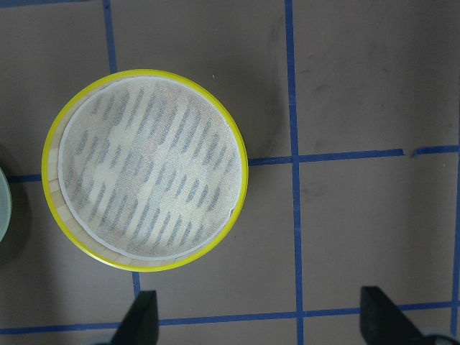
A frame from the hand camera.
> In this image, how far are the gripper's fingertips from the steamer near (57,209)?
a) 18 centimeters
b) 10 centimeters
c) 31 centimeters
c
